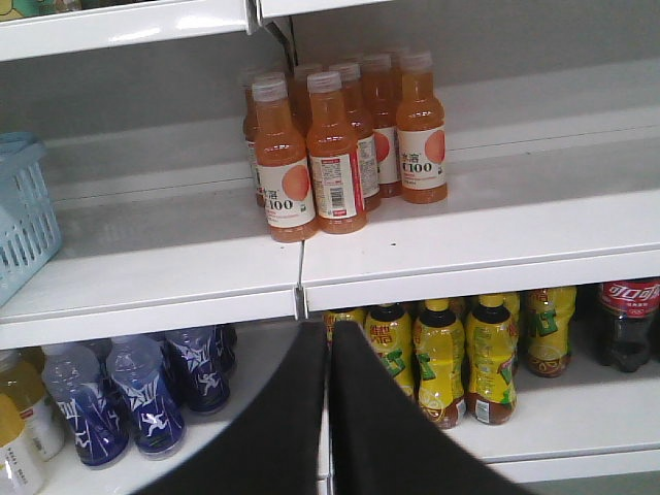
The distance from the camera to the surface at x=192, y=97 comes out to 815 mm.
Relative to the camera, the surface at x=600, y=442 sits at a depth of 674 mm.
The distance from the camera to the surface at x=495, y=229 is 618 mm.
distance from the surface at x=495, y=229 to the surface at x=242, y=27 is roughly 370 mm
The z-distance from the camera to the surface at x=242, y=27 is 436 mm.
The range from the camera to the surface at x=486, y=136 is 838 mm.
